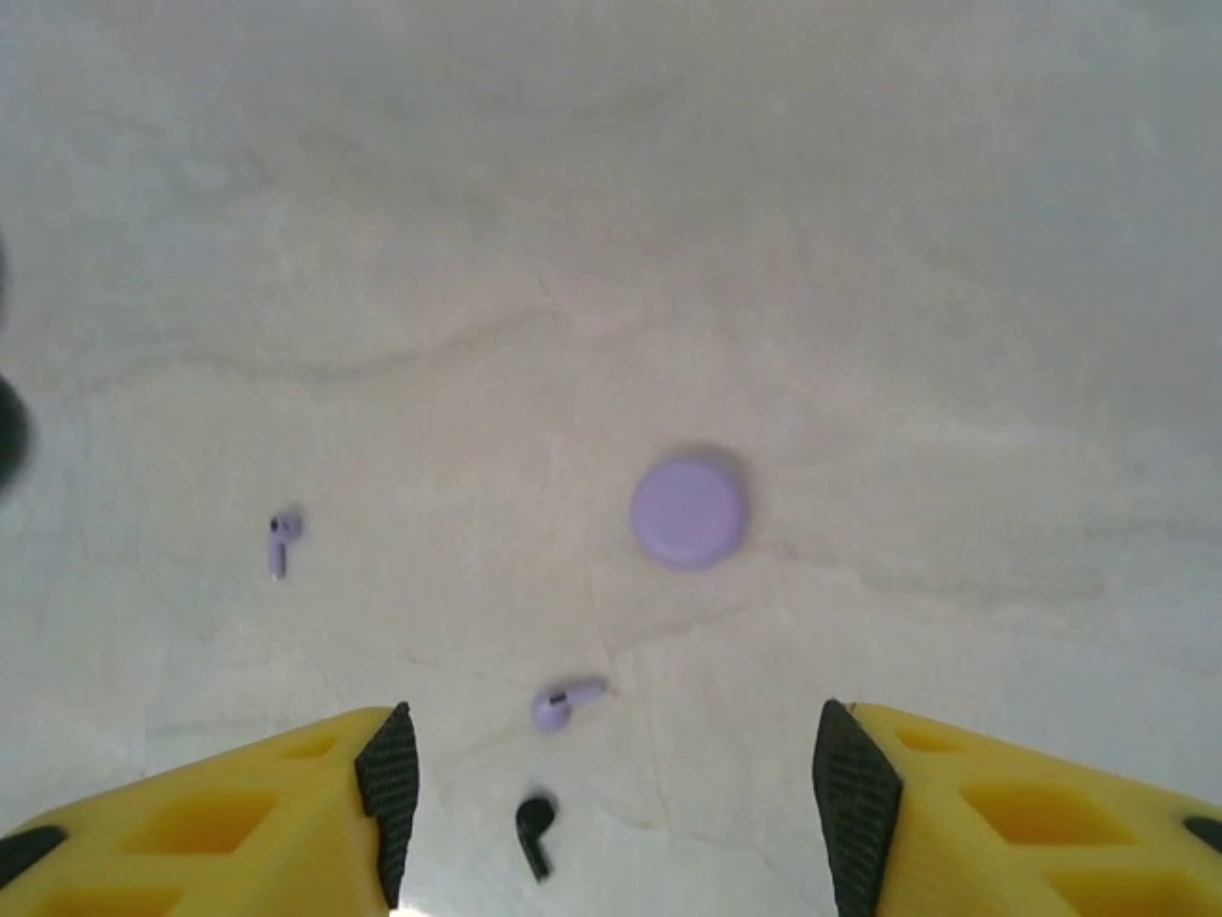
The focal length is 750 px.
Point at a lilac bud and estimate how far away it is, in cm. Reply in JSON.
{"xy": [279, 543], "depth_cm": 37.5}
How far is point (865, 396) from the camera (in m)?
0.338
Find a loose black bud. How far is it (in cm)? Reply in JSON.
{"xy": [539, 831], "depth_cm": 31.2}
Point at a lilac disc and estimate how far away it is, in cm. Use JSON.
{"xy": [686, 511], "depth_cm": 32.0}
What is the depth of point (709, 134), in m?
0.390
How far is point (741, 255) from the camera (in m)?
0.368
